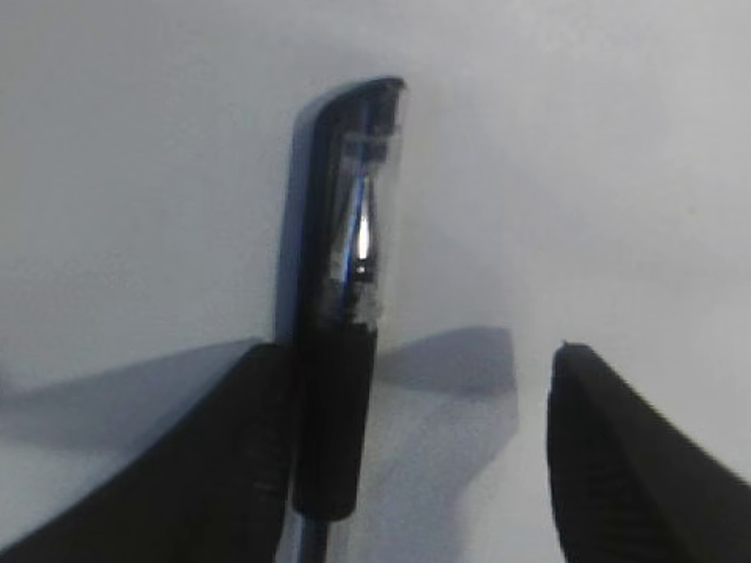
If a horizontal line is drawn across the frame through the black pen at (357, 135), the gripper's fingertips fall below it.
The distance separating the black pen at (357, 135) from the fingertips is 4.4 cm.
